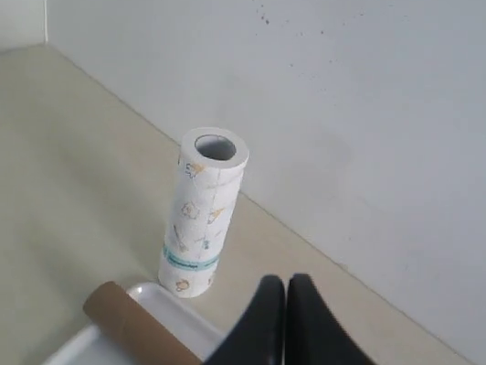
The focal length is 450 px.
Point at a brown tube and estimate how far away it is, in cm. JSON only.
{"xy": [121, 317], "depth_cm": 56.3}
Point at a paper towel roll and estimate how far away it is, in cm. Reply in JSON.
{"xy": [214, 155], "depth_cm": 56.8}
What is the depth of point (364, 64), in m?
0.610
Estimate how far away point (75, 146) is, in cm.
81.8
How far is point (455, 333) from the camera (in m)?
0.720
